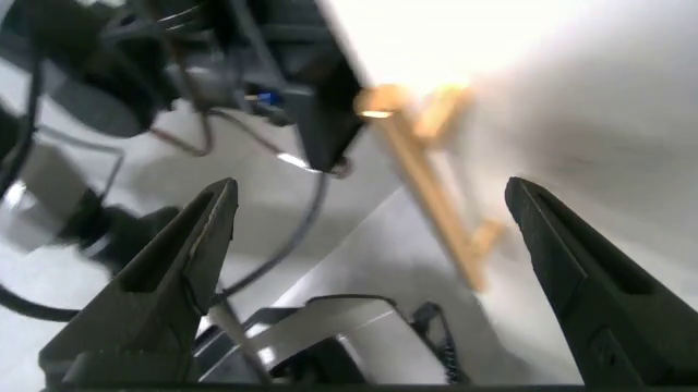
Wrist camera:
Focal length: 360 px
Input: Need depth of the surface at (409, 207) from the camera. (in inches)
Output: 35.4 in.
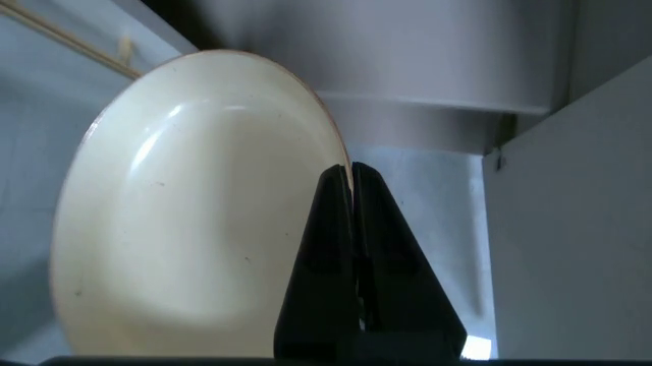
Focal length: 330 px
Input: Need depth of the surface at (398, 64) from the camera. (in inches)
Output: 17.6 in.
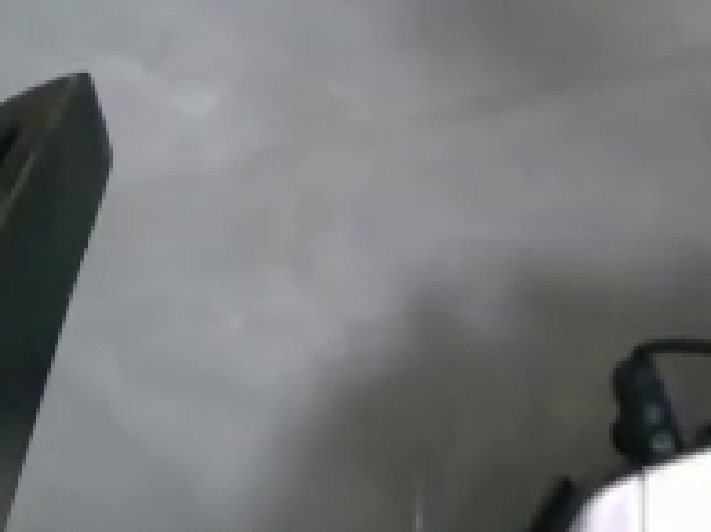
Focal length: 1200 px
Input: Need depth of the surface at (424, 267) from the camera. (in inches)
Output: 31.2 in.
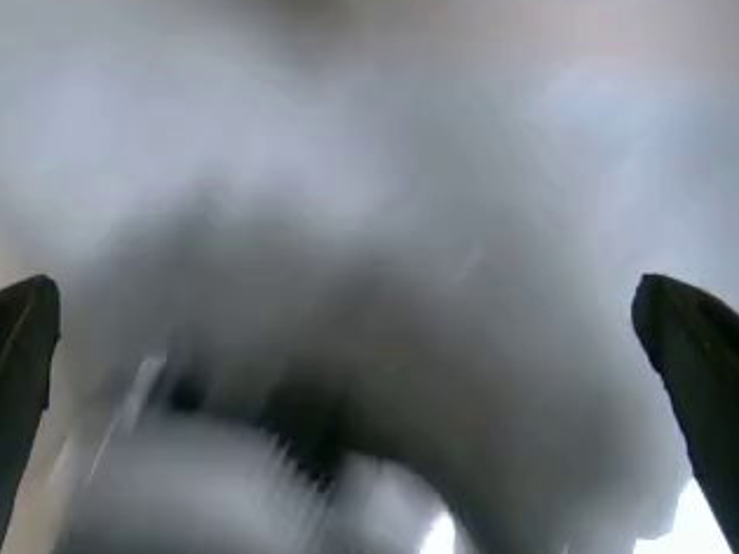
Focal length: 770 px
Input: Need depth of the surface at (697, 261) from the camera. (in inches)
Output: 24.8 in.
